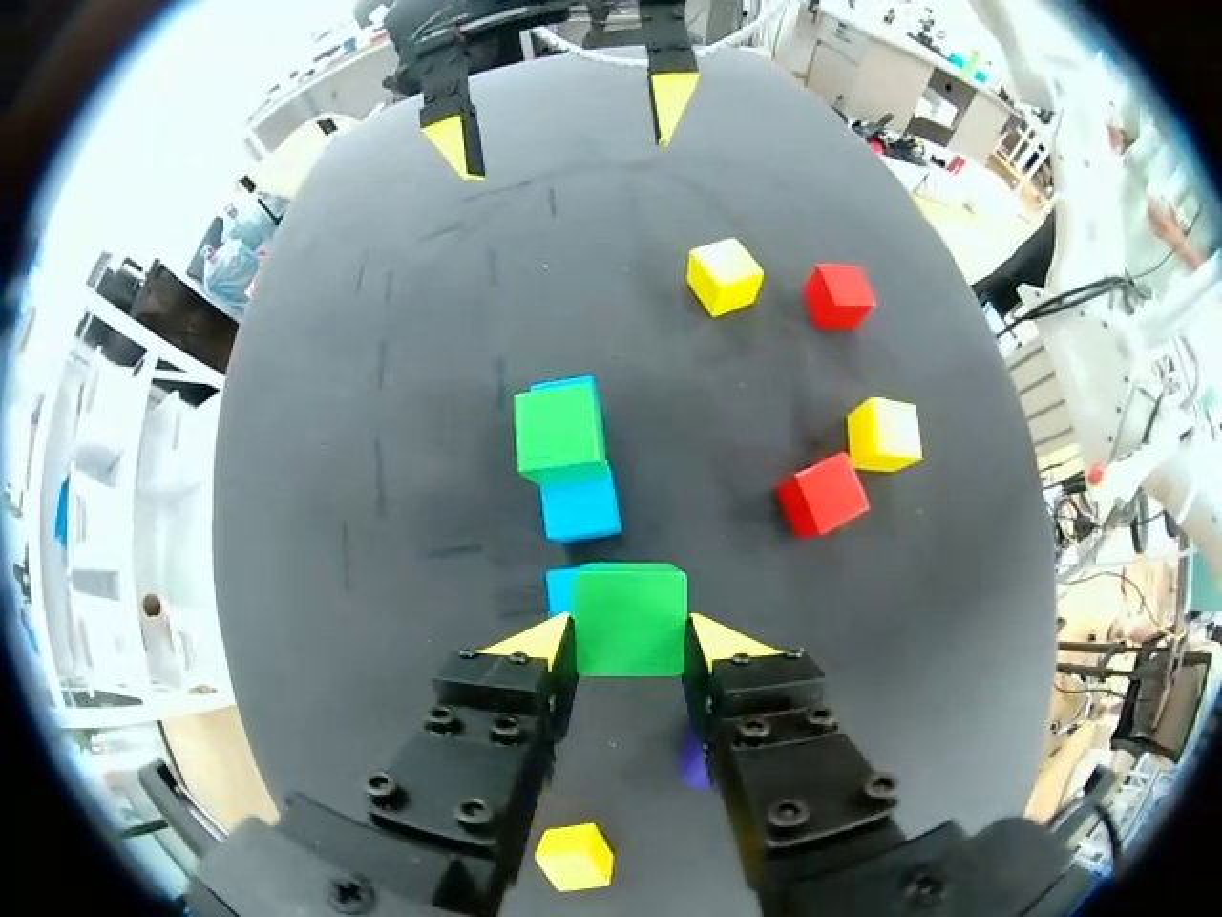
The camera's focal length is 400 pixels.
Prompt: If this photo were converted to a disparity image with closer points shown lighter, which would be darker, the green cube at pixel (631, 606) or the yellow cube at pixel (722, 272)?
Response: the yellow cube

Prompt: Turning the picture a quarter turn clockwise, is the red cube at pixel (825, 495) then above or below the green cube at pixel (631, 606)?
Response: below

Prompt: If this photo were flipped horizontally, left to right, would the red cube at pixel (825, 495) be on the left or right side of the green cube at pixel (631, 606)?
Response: left

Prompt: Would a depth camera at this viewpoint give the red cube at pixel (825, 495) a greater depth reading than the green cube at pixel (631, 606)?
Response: yes

